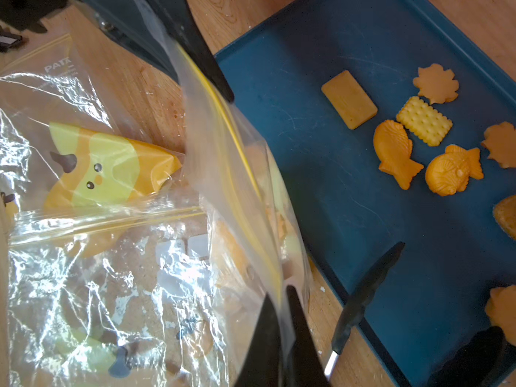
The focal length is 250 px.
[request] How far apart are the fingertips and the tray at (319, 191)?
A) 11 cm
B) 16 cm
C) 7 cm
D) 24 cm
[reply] B)
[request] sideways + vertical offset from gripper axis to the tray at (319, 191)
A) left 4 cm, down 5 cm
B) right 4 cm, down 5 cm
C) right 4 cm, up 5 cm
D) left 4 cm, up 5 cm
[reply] B)
